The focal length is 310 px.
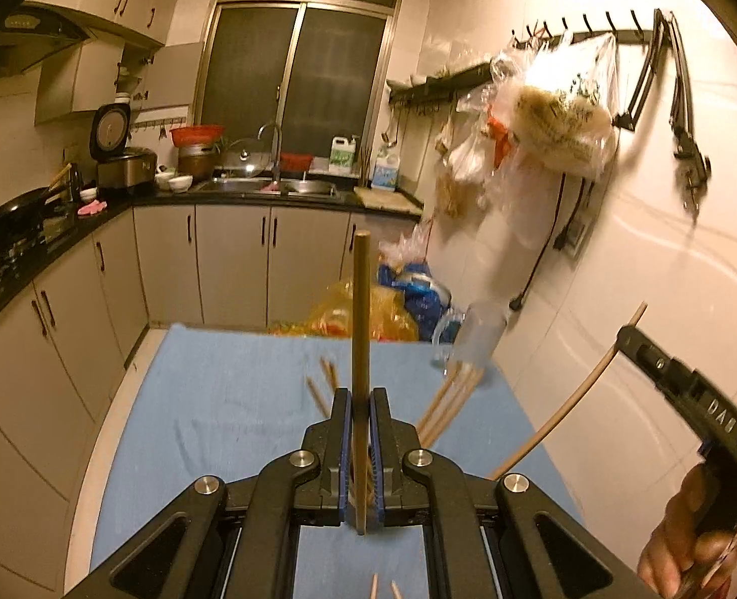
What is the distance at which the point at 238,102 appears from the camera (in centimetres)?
148.8

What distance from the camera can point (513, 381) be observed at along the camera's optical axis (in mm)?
753

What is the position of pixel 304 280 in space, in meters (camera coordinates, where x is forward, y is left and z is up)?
(1.520, 0.317, 0.098)

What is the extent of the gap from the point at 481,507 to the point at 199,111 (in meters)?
2.126

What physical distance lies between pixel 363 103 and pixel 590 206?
1627 mm

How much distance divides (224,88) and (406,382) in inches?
76.19

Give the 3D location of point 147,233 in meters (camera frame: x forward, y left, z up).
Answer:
(1.204, 1.072, 0.339)

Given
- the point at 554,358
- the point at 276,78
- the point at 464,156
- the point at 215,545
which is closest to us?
the point at 215,545

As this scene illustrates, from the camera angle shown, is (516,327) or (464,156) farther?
(464,156)

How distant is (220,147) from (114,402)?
4.803 feet

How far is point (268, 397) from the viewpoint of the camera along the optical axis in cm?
45.5

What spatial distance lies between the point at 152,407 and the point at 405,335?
725 mm

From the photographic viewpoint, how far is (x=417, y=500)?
64 millimetres

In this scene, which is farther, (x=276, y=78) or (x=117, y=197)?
(x=276, y=78)

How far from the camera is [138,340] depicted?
1.319 metres

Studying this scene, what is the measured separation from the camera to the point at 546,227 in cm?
63.2

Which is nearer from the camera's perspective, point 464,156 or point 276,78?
point 464,156

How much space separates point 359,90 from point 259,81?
62.2cm

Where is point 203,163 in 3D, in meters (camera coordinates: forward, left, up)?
(1.391, 0.887, 0.753)

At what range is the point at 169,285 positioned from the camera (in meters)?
1.379

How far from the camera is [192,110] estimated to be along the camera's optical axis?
1.376 meters

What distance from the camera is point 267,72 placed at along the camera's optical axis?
1425mm

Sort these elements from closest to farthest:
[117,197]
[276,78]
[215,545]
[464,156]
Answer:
1. [215,545]
2. [464,156]
3. [117,197]
4. [276,78]
